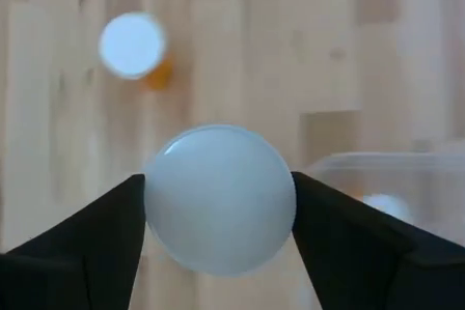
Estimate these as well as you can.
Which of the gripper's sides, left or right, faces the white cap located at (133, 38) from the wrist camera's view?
left

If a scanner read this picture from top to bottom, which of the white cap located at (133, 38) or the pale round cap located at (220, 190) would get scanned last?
the pale round cap

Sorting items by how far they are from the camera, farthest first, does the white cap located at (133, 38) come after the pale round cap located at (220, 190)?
no

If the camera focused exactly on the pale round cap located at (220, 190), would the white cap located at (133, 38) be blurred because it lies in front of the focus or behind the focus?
behind the focus

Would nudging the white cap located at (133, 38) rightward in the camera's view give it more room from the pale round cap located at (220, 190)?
no

